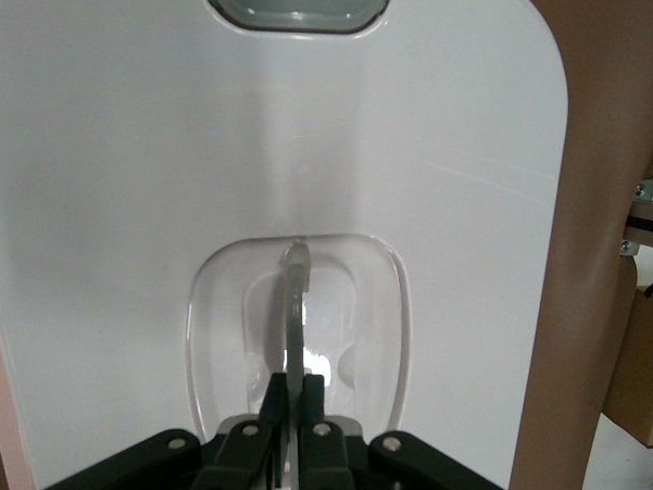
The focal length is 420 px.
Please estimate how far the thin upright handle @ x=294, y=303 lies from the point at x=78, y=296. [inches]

~4 in

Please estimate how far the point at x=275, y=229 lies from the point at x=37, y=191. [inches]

~4 in

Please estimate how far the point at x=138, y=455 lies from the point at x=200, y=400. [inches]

~3 in

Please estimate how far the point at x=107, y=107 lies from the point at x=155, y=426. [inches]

~6 in

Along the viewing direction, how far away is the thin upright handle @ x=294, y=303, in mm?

~145 mm

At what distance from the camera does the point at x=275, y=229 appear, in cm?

~20 cm

